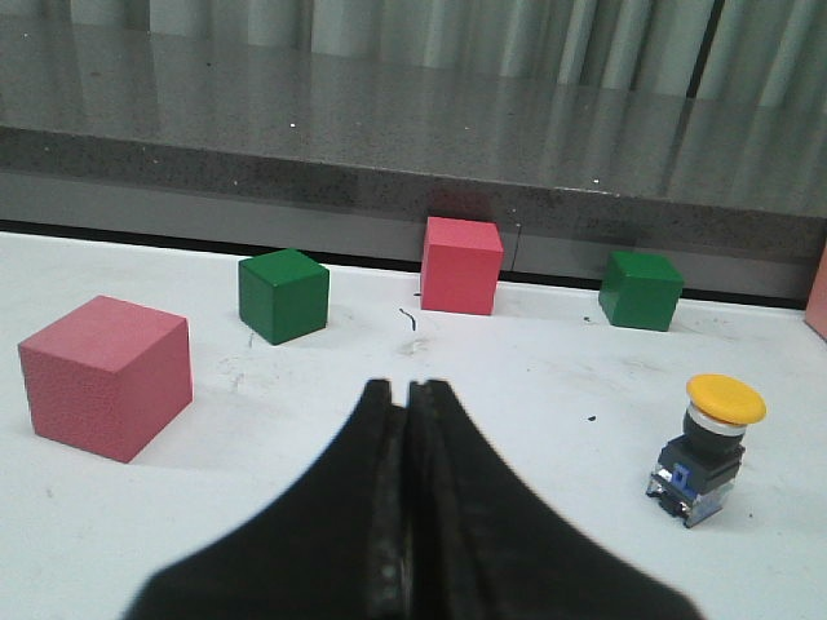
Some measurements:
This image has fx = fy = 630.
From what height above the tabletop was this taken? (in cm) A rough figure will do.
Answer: 26
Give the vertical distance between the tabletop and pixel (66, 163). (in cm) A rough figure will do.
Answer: 7
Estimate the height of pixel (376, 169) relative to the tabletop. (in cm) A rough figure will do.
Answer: 9
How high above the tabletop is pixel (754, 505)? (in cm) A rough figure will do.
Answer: 0
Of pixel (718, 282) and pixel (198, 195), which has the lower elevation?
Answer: pixel (718, 282)
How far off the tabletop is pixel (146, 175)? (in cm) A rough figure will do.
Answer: 6
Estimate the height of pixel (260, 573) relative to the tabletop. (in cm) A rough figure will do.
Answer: 20
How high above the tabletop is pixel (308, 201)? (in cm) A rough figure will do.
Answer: 6
